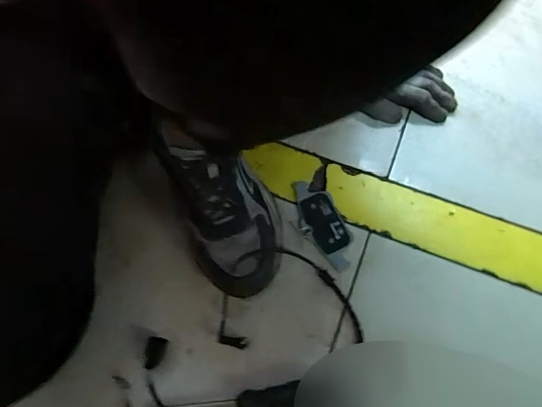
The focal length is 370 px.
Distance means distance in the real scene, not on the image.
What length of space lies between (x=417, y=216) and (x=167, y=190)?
312 millimetres

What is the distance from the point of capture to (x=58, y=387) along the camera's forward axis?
0.398 m

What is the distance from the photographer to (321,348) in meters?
0.402

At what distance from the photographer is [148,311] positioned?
43.4 cm

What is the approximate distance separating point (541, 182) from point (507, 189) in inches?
1.62

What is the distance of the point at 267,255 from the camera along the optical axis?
1.371ft

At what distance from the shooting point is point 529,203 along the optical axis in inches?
18.11

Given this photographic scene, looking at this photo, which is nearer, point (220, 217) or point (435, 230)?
point (220, 217)

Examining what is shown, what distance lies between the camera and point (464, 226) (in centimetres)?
45.1

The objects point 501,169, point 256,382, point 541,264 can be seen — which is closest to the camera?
point 256,382

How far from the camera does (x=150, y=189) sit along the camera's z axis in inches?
18.24

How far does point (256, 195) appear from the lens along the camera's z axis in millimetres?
437

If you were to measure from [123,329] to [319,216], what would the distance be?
0.842 ft

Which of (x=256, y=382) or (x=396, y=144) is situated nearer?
(x=256, y=382)

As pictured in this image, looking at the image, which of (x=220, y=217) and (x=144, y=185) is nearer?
(x=220, y=217)

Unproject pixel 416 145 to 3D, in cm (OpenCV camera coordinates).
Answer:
(19.6, -7.8, 49.2)

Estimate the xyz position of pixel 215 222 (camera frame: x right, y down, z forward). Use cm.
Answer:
(-6.0, 2.1, 41.0)

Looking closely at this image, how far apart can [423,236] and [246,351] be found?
0.248 meters

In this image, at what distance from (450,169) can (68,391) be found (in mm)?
511

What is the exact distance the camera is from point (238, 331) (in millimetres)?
416

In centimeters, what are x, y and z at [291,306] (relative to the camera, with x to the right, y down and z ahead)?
(2.3, 11.6, 41.9)

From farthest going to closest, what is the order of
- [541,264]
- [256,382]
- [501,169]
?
[501,169], [541,264], [256,382]

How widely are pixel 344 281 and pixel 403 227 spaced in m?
0.101
